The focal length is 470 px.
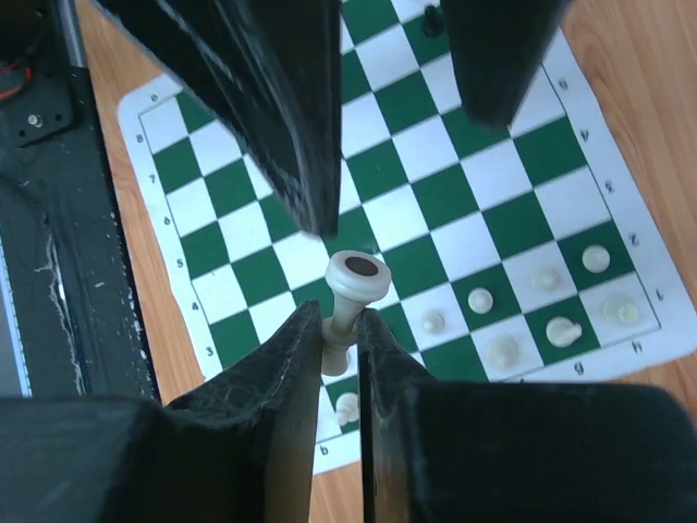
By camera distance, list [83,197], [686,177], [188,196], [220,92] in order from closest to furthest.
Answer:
[220,92] < [686,177] < [188,196] < [83,197]

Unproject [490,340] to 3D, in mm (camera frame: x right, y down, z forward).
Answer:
(96, 53, 312)

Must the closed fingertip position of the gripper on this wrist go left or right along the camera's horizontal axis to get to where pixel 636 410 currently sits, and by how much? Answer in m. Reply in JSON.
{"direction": "right", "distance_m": 0.023}

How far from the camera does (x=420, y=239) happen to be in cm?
32.6

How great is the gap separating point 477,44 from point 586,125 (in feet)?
0.699

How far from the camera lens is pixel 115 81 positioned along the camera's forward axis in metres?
0.398

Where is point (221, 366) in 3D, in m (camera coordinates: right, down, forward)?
(-0.098, 0.081, 0.364)

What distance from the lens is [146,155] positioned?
1.269 ft

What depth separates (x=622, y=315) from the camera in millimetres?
289

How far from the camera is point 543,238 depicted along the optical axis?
305 millimetres

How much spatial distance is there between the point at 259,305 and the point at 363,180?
0.400ft

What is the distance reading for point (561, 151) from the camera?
303mm

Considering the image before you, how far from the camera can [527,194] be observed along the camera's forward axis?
30.8 cm

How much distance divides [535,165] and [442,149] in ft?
0.205

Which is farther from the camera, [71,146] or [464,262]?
[71,146]

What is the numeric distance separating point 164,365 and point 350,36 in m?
0.293

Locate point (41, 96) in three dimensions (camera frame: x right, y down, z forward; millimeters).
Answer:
(-266, -144, 408)

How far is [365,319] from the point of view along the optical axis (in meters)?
0.128

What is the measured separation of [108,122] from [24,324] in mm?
191

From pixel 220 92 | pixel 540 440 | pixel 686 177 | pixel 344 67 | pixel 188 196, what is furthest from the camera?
pixel 188 196

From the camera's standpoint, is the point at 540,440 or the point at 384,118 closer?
the point at 540,440

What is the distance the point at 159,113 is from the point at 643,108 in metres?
0.357

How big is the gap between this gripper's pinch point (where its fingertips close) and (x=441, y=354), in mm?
189

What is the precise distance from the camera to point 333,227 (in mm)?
111

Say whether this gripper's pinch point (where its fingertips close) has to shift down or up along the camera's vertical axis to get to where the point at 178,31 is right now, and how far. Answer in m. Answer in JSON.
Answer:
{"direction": "up", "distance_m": 0.065}

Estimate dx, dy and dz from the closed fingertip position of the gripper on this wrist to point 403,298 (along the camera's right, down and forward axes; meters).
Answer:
(0.042, 0.008, 0.179)

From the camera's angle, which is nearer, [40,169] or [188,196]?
[188,196]
